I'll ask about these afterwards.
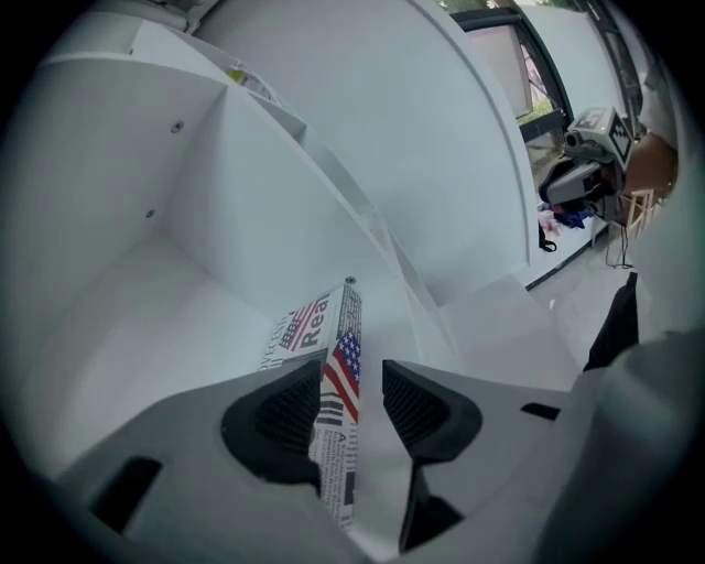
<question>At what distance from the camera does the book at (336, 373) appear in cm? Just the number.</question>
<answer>13.3</answer>
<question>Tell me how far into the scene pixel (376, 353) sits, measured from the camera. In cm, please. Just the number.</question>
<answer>16.4</answer>
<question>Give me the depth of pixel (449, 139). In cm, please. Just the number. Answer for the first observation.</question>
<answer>53.3</answer>
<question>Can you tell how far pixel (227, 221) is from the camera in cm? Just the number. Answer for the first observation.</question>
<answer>17.7</answer>
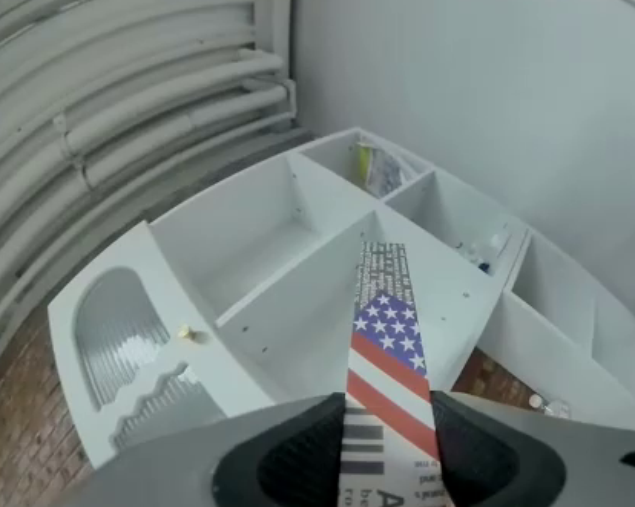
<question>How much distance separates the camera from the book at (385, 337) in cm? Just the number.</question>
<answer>10.4</answer>
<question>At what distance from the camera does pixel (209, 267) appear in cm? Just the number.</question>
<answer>67.6</answer>
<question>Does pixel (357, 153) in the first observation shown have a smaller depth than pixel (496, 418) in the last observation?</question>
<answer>No.</answer>
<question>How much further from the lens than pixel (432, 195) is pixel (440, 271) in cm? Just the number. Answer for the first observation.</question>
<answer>13.0</answer>
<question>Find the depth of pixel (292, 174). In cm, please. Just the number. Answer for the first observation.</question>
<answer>15.0</answer>
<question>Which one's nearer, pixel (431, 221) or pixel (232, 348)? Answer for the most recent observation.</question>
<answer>pixel (232, 348)</answer>
